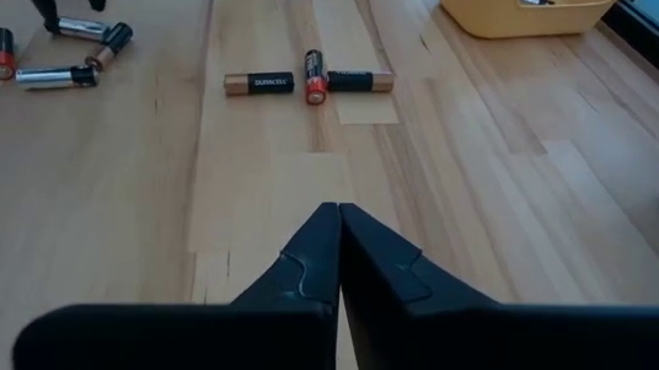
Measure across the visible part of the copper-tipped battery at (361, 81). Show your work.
True size ~ 4.8 cm
Edge pixels: (328, 81), (394, 81)
Size in pixels = 394 - 328 = 66 px
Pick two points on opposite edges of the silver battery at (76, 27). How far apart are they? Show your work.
True size ~ 3.9 cm
Edge pixels: (58, 24), (105, 33)
Size in pixels = sqrt((105 - 58)**2 + (33 - 24)**2) = 48 px
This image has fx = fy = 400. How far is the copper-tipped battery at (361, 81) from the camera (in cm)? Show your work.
Depth = focal length * true size / size in pixels = 400 * 4.8 / 66 = 29.1 cm
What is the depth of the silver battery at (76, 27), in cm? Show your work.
Depth = focal length * true size / size in pixels = 400 * 3.9 / 48 = 32.5 cm
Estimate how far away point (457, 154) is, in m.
0.26
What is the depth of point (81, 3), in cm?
35.5
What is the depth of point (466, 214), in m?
0.23
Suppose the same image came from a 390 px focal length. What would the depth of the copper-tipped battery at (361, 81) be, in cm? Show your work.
Depth = focal length * true size / size in pixels = 390 * 4.8 / 66 = 28.4 cm
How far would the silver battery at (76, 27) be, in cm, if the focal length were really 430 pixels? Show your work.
Depth = focal length * true size / size in pixels = 430 * 3.9 / 48 = 34.9 cm
